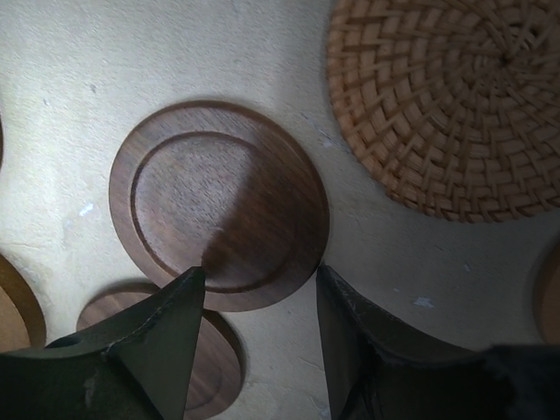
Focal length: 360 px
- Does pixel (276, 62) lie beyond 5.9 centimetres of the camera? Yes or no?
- yes
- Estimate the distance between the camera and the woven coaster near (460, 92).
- Roughly 11.0 centimetres.
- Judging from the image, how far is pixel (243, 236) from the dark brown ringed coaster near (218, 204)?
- Straight line: 1.6 centimetres.
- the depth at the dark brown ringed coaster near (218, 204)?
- Estimated at 13.9 centimetres.
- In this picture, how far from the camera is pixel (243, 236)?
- I'd say 14.3 centimetres.
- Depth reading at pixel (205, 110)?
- It's about 12.5 centimetres away.
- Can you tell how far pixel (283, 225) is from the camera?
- Estimated at 13.8 centimetres.
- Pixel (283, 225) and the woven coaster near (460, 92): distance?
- Somewhere around 7.4 centimetres.
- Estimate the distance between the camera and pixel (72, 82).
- 13.5 centimetres from the camera.
